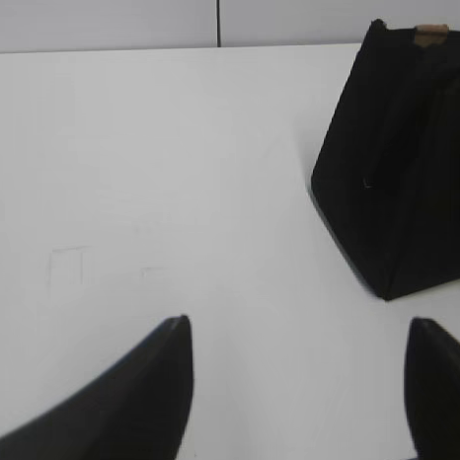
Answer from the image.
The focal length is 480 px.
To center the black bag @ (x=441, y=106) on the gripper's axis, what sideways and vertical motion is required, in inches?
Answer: right: 3.4 inches / up: 1.4 inches
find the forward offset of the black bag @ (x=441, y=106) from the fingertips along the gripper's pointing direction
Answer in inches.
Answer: 7.9 inches
